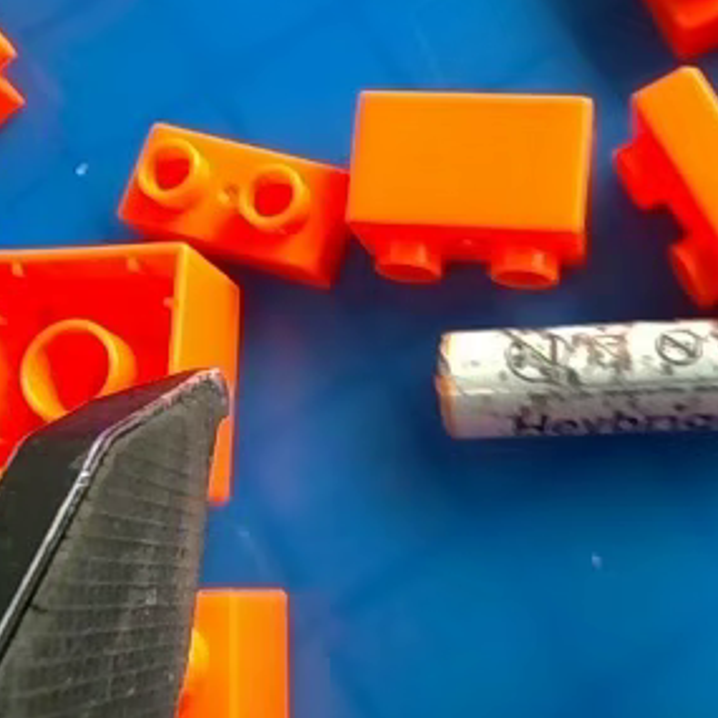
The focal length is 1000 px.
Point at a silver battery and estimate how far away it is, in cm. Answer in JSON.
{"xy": [701, 374], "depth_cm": 12.0}
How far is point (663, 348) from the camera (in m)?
0.121
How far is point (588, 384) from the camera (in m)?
0.121
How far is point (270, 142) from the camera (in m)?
0.151
